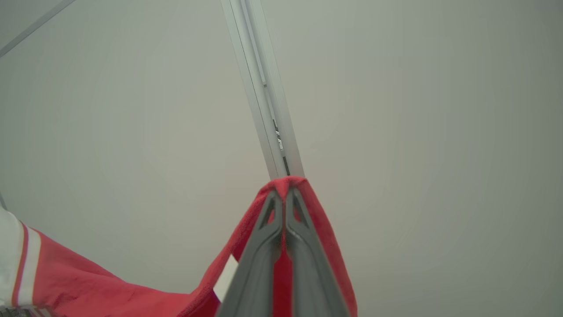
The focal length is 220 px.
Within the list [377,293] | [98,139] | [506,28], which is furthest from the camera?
[98,139]

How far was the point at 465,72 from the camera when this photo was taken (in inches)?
14.40

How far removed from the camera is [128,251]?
0.62 m

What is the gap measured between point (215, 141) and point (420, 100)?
43.3 centimetres

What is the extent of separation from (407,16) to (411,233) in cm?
40.9

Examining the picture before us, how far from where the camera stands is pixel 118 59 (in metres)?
0.53

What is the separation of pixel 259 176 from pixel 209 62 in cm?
28.3

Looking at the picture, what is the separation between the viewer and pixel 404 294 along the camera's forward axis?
1.482 ft

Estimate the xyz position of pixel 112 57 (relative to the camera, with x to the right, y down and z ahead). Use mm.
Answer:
(-424, -292, 526)

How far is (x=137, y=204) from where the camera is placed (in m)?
0.59

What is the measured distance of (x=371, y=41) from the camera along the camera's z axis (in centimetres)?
40.4

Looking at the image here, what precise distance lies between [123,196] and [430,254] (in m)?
0.76

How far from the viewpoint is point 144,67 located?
1.697ft

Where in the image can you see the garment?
(327,246)

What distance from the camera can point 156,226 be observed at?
1.940ft

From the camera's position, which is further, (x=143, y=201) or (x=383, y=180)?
(x=143, y=201)

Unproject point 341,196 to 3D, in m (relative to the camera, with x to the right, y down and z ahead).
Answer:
(0.132, 0.050, 0.476)

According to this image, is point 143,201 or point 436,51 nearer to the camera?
point 436,51
